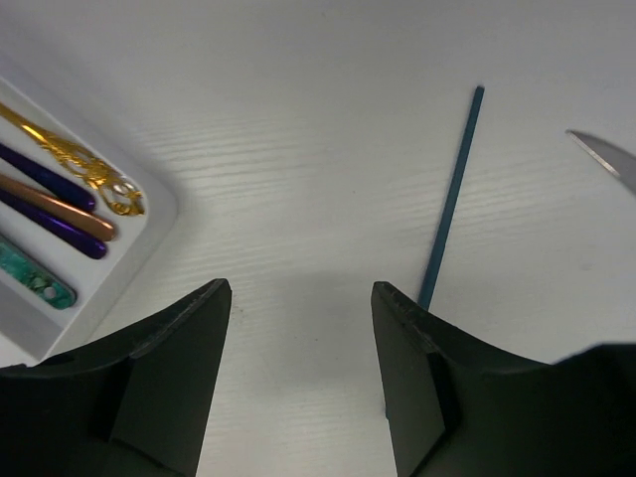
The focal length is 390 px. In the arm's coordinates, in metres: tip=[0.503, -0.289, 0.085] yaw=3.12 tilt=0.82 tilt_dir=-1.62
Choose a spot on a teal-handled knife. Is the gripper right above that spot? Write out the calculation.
Teal-handled knife: pixel (16, 262)
Spot straight below the gripper: (301, 269)
Offset right in the image ≈ -0.151 m
Offset up in the image ≈ 0.004 m
Image right, in the arm's axes = (cos(yaw), sin(yaw)) = (cos(3.12), sin(3.12)) = (-1.000, 0.022)
Image up, in the arm's axes = (-sin(yaw), cos(yaw)) = (-0.022, -1.000)
Move = offset right · image right + offset up · image up = -0.151 · (-1.000, 0.022) + 0.004 · (-0.022, -1.000) = (0.151, -0.007) m
Target = tip + move = (0.503, -0.289) + (0.151, -0.007) = (0.654, -0.296) m
Length of the move = √(0.151² + (-0.007)²) = 0.151 m
Lined up (within 0.02 m)? 0.151 ≥ 0.02, so no
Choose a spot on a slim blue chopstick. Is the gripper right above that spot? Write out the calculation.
Slim blue chopstick: pixel (424, 297)
Spot straight below the gripper: (301, 269)
Offset right in the image ≈ 0.064 m
Offset up in the image ≈ -0.015 m
Image right, in the arm's axes = (cos(yaw), sin(yaw)) = (cos(3.12), sin(3.12)) = (-1.000, 0.022)
Image up, in the arm's axes = (-sin(yaw), cos(yaw)) = (-0.022, -1.000)
Move = offset right · image right + offset up · image up = 0.064 · (-1.000, 0.022) + (-0.015) · (-0.022, -1.000) = (-0.064, 0.016) m
Target = tip + move = (0.503, -0.289) + (-0.064, 0.016) = (0.439, -0.273) m
Length of the move = √((-0.064)² + 0.016²) = 0.066 m
Lined up (within 0.02 m)? 0.066 ≥ 0.02, so no
